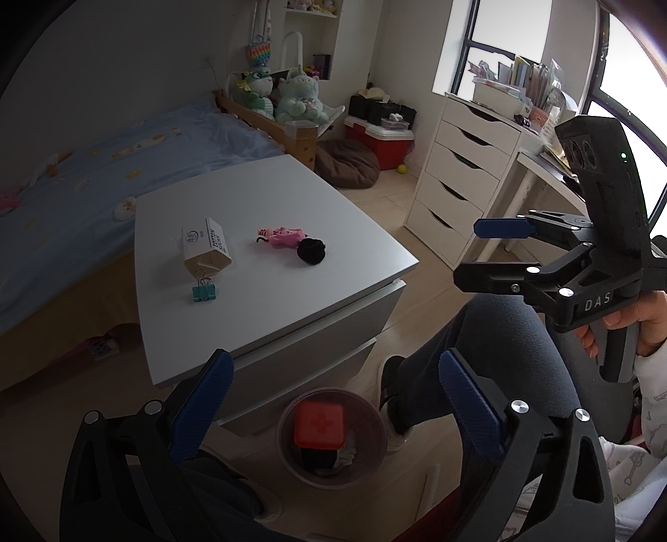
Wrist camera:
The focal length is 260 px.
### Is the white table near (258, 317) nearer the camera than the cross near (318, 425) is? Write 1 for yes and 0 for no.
1

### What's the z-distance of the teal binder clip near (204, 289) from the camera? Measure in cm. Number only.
24.8

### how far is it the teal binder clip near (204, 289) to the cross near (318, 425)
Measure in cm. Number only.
34.8

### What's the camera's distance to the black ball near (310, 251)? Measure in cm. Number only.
29.7

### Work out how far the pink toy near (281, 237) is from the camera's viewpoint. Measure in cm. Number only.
30.2

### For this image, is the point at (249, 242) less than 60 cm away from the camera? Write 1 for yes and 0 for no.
1

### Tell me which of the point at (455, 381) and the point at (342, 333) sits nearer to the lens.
point at (455, 381)

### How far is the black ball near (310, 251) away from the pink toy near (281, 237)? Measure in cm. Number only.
4.1

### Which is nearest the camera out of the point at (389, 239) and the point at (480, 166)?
point at (389, 239)

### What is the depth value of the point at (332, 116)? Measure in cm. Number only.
112.4

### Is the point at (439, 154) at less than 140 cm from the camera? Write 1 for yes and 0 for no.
1

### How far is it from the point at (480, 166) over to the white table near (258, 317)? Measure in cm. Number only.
91.3

